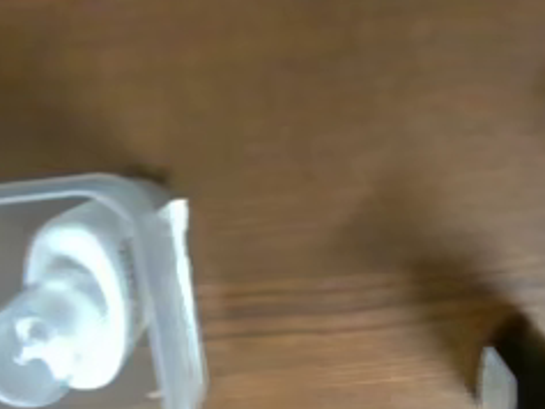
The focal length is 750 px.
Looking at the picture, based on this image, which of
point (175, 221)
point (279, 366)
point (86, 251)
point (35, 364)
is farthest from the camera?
point (279, 366)

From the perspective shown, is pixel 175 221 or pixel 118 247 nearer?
pixel 118 247

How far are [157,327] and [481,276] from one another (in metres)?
0.16

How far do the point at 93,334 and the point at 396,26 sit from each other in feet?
0.62

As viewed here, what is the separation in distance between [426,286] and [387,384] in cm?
5.3

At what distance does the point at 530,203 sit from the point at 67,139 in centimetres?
21.7

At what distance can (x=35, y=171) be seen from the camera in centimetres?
35.5

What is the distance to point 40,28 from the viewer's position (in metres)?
0.35

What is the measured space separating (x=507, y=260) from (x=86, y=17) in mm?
224

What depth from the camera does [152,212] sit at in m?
0.26

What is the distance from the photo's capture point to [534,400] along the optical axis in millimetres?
282

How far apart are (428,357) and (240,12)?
0.605ft

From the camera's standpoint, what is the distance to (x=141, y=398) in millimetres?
370

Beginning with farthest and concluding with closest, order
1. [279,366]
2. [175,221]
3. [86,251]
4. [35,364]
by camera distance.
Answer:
[279,366]
[175,221]
[86,251]
[35,364]

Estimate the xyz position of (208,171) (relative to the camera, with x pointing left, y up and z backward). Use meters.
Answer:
(0.029, 0.015, -0.350)

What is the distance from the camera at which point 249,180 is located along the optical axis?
1.146 ft

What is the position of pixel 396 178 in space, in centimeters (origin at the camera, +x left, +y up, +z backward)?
(-5.8, 1.2, -34.5)

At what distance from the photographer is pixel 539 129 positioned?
338mm

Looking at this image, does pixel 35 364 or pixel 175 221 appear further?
pixel 175 221

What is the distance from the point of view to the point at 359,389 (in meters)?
0.36

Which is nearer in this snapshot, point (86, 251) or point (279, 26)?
point (86, 251)

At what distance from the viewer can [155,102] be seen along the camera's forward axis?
13.66 inches

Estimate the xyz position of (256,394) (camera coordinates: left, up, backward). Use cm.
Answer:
(0.8, -9.4, -36.5)
